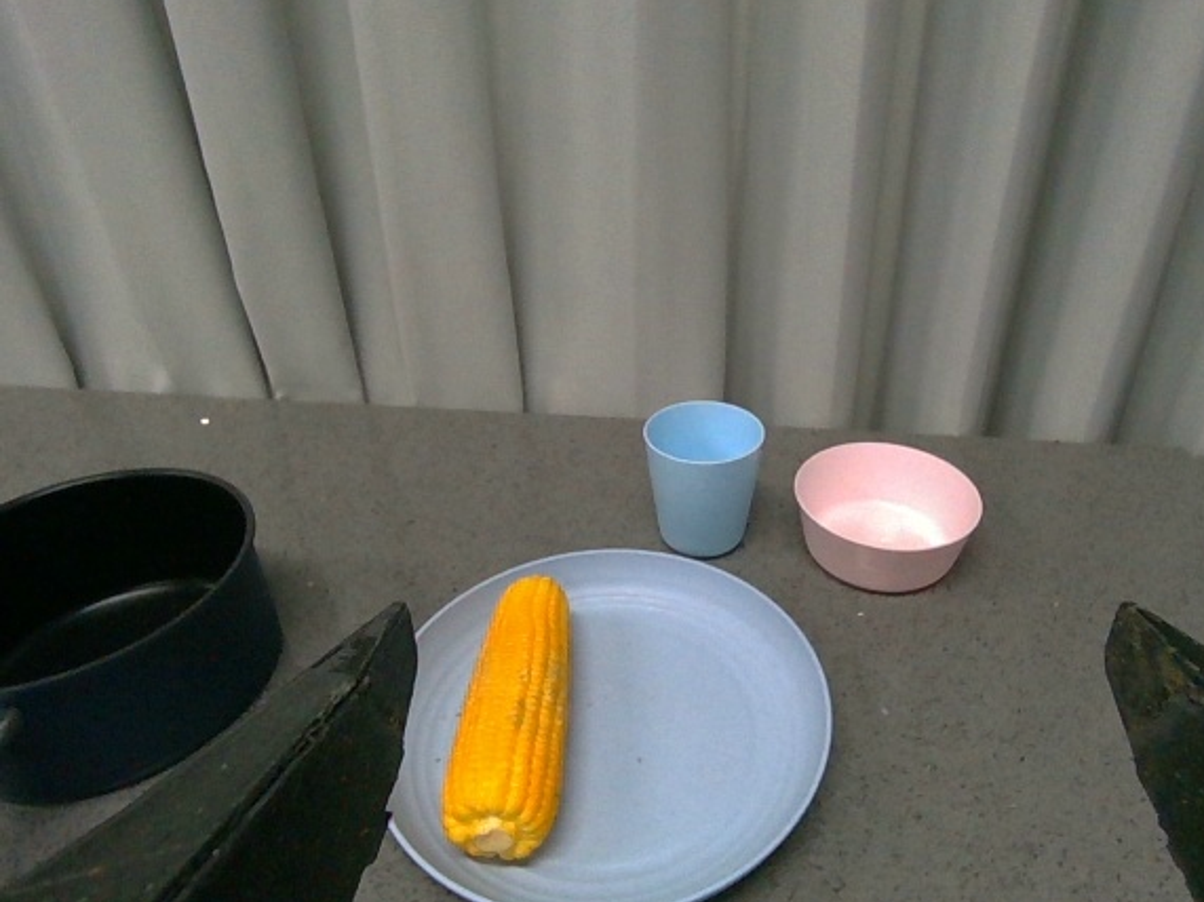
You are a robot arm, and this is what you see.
**Question:** Measure the width of the corn from the image. In centimeters, please.
**Answer:** Approx. 4.8 cm

**Question:** So which is further, the corn or the plate?
**Answer:** The plate

**Question:** depth from camera for the pot
In centimeters, please.
**Answer:** Approx. 50.3 cm

